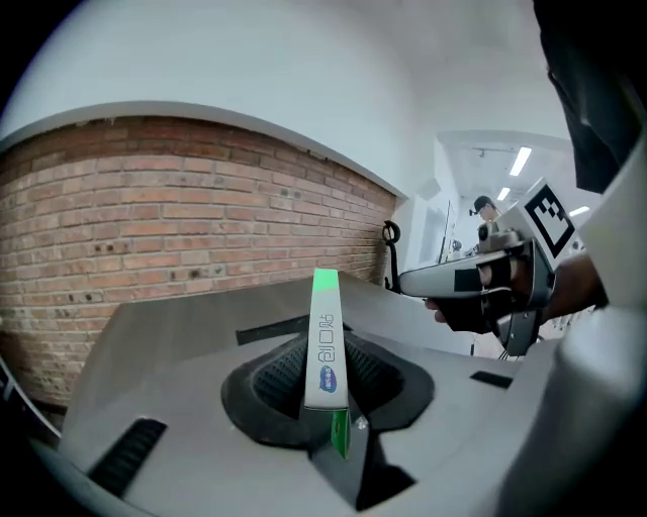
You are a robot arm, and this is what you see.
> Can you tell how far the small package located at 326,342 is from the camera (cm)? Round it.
I'd estimate 9 centimetres.
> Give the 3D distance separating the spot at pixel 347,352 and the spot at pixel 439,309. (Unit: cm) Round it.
roughly 13 centimetres
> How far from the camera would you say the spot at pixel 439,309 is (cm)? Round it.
The spot at pixel 439,309 sits about 14 centimetres away.
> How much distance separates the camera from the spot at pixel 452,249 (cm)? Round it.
Its depth is about 228 centimetres.
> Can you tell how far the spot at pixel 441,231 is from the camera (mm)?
2413 millimetres from the camera.
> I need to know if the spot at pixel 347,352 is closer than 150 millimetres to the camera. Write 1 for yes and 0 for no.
1
